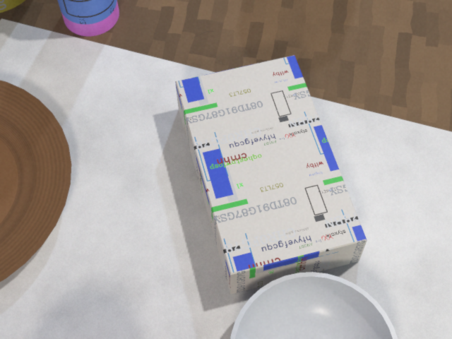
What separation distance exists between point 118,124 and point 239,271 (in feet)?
0.555

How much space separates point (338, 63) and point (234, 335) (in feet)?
0.821

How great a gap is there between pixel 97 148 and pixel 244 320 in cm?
18.2

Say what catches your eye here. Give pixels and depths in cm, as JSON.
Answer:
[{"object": "box", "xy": [268, 174], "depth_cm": 50.4}]

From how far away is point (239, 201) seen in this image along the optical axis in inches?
19.44

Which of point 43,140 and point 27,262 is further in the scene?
point 43,140

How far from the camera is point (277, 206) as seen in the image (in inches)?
19.35

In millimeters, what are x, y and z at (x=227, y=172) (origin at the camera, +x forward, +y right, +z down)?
(505, 1, 2)

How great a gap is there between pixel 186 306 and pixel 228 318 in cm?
3.0

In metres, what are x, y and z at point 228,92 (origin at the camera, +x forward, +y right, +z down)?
(0.538, 0.002, -0.056)

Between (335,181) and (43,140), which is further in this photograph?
(43,140)

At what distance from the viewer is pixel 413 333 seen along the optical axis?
0.486 m

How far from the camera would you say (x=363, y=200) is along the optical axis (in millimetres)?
535

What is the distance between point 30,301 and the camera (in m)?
0.500

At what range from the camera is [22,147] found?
55.1 cm

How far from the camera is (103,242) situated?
52.1cm

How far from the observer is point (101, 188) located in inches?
21.35

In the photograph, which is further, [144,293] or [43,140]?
[43,140]
